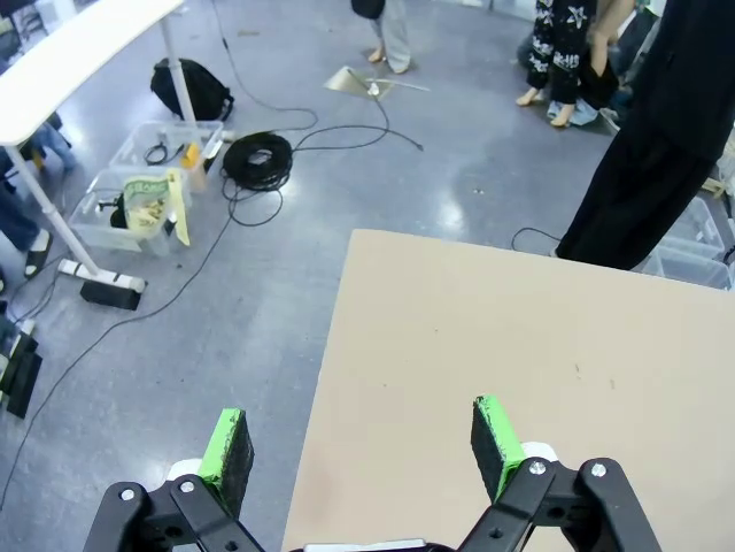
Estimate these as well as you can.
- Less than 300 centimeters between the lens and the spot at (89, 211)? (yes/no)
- yes
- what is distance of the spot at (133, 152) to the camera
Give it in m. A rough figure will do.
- It's roughly 2.18 meters from the lens.
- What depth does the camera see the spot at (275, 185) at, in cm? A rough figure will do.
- About 205 centimeters from the camera.
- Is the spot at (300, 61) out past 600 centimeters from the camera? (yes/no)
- no
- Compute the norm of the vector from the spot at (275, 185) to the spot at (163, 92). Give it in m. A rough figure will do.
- I'd say 1.01 meters.
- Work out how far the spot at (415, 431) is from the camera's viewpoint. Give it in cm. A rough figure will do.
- 45 centimeters, roughly.
